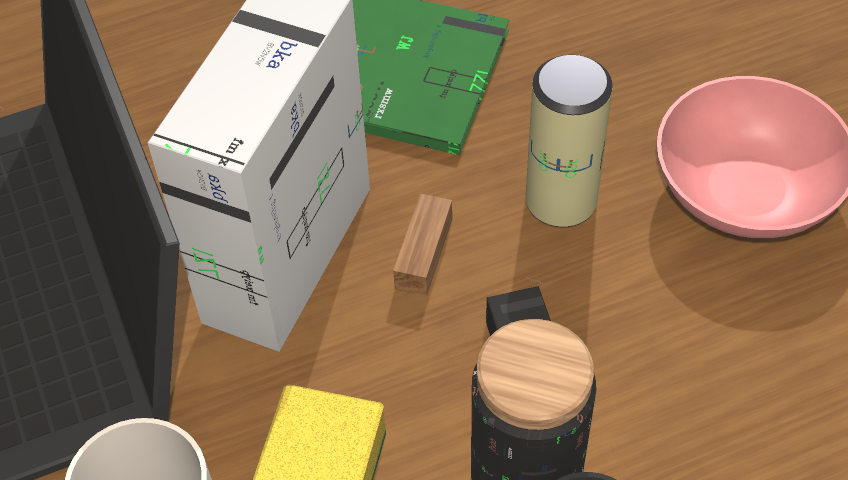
How far does the camera sit from the spot at <537, 92>? 90.0 cm
How far does the camera sit from the box @ <266, 163>? 81.0 cm
How far does the camera sit from the bowl @ <754, 156>? 102.6 cm
How far does the camera sit from the block @ <423, 245>? 96.1 cm
How far does the camera sit from the spot at <424, 247>? 96.0 cm
How far does the camera sit from the spot at <101, 214>? 92.6 cm
